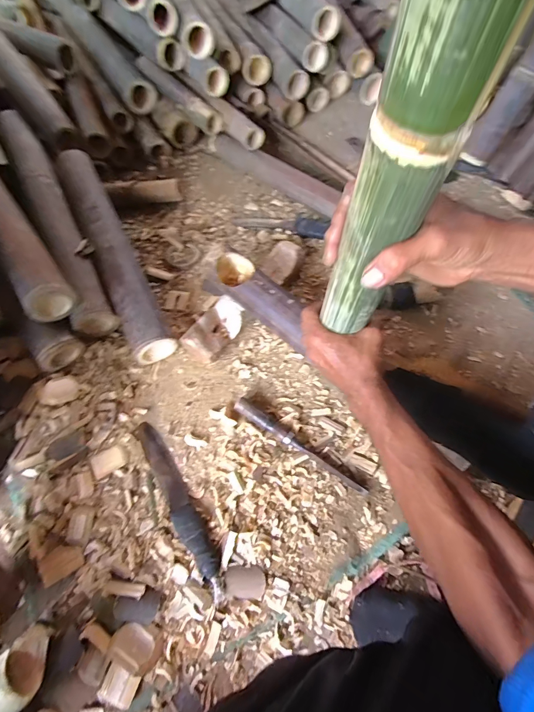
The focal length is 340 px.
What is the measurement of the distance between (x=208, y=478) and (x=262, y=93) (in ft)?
3.14

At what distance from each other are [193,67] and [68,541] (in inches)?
40.78

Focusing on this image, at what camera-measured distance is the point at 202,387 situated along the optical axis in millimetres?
611

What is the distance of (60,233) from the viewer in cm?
64.0

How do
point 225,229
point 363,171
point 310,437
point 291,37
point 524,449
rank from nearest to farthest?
point 363,171 < point 524,449 < point 310,437 < point 225,229 < point 291,37

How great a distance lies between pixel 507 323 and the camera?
649 mm

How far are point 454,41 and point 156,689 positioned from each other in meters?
0.65

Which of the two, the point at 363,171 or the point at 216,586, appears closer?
the point at 363,171

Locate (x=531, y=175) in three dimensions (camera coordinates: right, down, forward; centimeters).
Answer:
(58.0, -39.4, 74.9)

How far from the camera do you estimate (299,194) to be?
0.78m

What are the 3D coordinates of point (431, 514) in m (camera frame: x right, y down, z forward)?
(0.143, 0.139, 0.299)

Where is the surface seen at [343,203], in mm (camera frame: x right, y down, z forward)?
(70, -139, 312)

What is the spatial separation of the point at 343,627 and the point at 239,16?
143.9cm

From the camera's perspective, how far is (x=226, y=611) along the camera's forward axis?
450 millimetres

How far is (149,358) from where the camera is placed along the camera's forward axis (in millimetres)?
614

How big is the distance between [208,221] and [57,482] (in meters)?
0.60

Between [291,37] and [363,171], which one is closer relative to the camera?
[363,171]

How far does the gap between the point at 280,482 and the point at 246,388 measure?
0.554 ft

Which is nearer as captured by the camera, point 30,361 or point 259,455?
point 259,455

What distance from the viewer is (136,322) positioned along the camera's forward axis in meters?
0.59

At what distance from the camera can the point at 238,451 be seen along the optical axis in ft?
1.81

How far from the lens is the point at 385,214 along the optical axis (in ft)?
0.81

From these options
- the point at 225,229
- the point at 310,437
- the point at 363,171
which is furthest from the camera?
the point at 225,229
